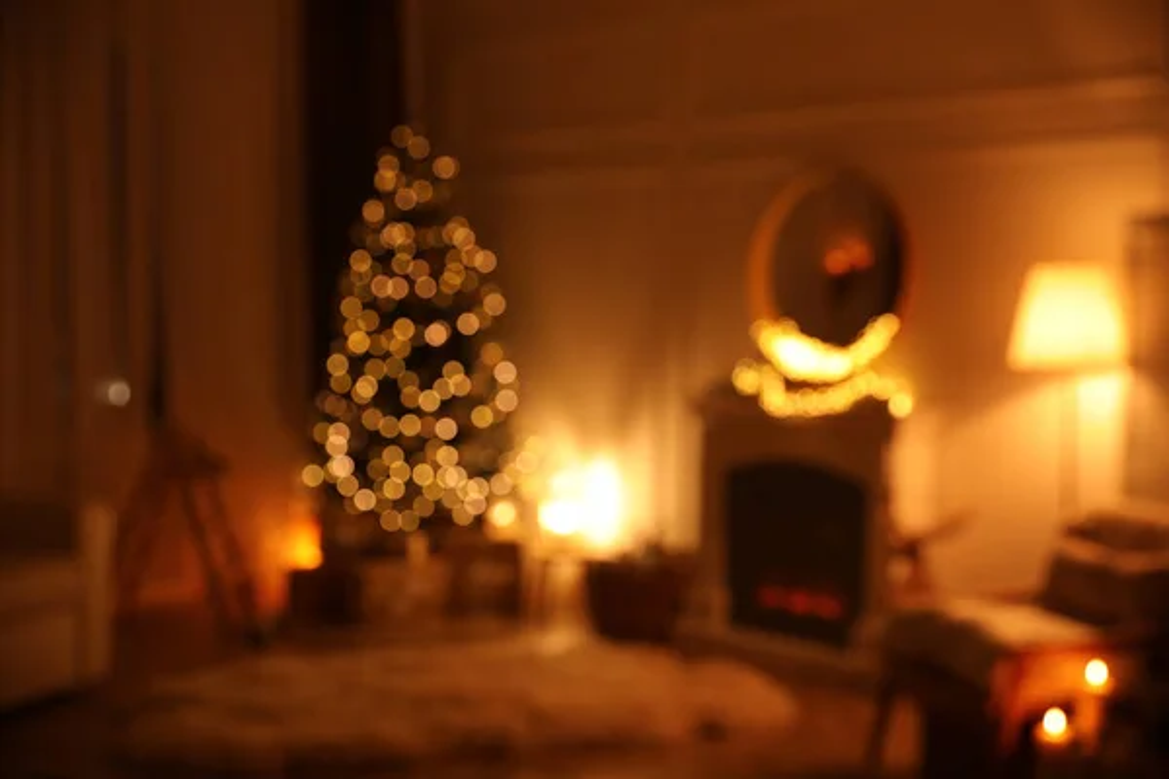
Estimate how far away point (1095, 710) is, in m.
4.133
